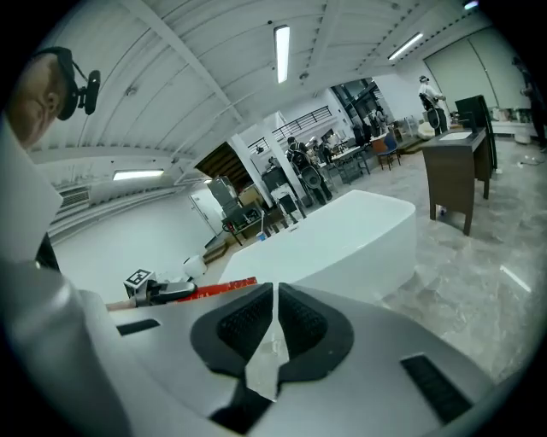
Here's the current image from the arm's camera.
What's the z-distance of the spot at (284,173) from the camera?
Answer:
Roughly 336.6 centimetres.
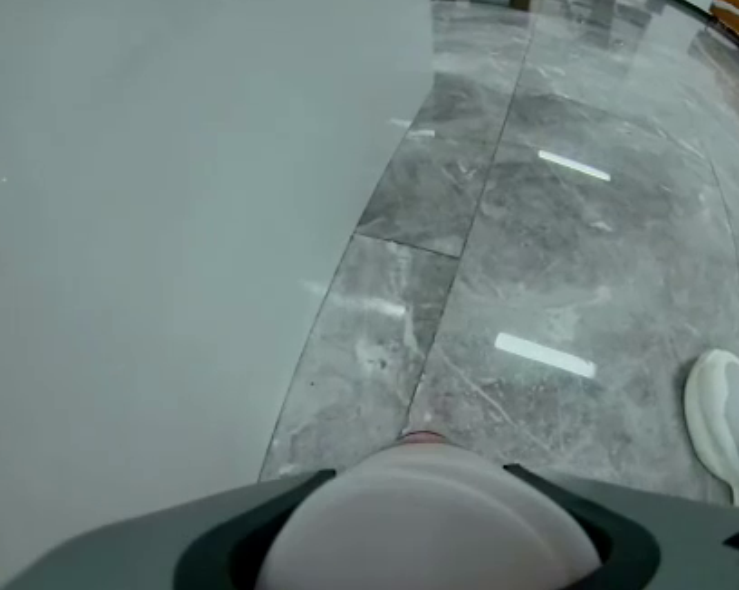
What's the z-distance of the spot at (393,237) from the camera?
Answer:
Roughly 30.5 centimetres.
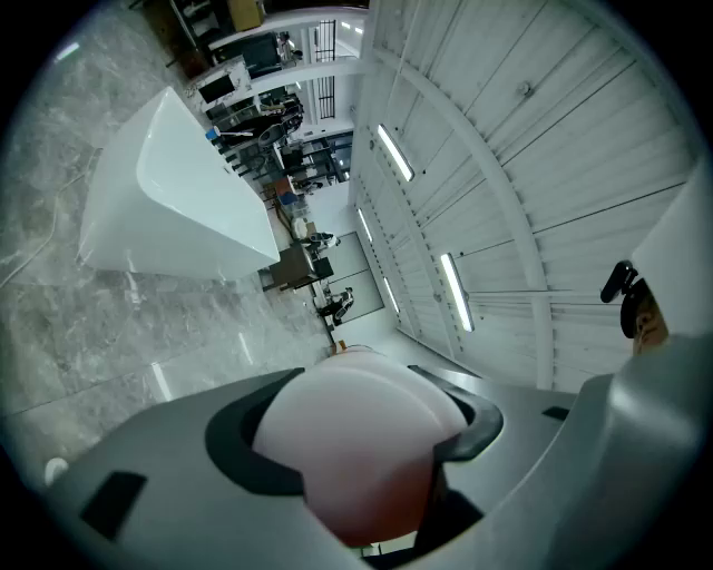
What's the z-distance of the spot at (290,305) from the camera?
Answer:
Roughly 318.7 centimetres.
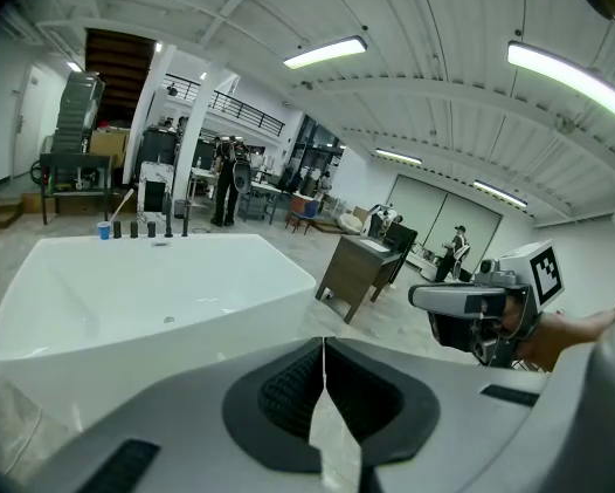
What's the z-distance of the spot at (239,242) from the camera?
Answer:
Roughly 118.7 centimetres.
